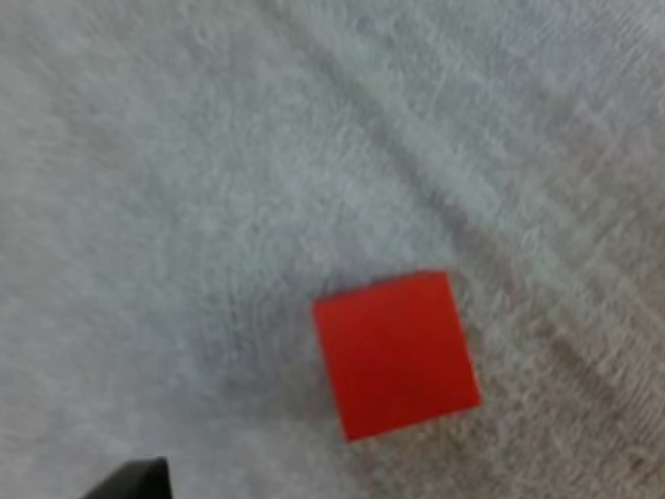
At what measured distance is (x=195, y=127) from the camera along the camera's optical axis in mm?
276

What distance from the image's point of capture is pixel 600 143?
10.82 inches

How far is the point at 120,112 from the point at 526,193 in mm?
129

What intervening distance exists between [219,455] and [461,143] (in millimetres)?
126

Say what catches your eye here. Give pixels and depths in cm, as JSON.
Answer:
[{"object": "small red cube", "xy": [396, 354], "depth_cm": 24.7}]

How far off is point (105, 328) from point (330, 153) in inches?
3.52

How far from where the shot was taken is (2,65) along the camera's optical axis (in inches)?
10.86

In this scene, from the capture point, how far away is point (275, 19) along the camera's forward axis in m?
0.274

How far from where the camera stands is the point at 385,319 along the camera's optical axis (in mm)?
247

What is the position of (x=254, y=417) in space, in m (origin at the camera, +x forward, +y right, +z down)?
(0.283, -0.025, 0.054)

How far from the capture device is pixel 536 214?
27.7cm

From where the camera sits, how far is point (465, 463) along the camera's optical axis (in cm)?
28.3

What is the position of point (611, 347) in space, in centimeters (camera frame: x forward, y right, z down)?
(27.9, 9.0, 3.2)

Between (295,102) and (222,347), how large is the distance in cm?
8.1

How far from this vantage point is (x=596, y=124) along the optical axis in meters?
0.274
